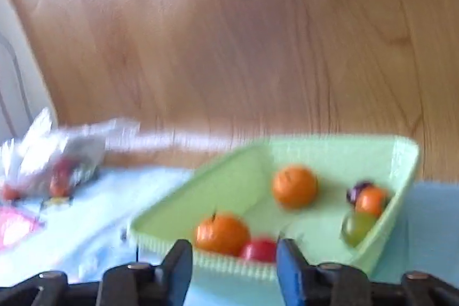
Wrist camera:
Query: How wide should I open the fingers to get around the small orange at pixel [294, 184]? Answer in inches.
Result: 1.5 inches
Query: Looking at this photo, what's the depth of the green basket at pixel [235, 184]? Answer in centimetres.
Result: 35.5 centimetres
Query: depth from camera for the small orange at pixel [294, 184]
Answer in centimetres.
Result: 32.7 centimetres
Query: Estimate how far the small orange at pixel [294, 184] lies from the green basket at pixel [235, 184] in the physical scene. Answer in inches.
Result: 2.2 inches
